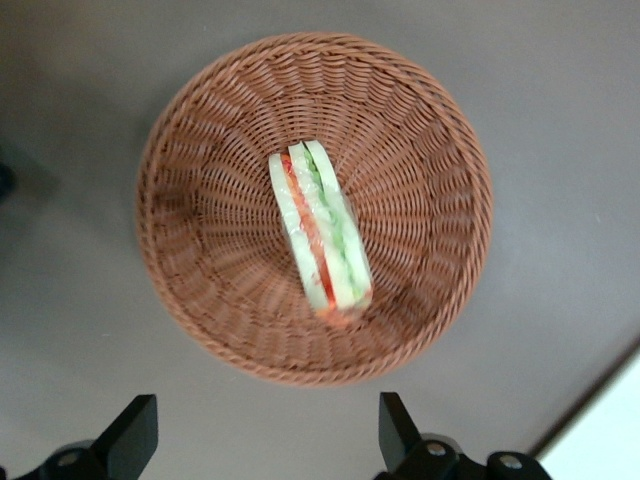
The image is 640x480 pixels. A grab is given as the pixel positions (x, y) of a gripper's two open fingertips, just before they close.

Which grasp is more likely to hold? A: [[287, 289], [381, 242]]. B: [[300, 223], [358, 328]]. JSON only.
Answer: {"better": "A", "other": "slips"}

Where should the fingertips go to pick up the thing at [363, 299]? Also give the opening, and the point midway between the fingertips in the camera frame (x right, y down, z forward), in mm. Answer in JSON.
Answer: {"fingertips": [[280, 291], [385, 235]], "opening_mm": 85, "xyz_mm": [6, 13, 275]}

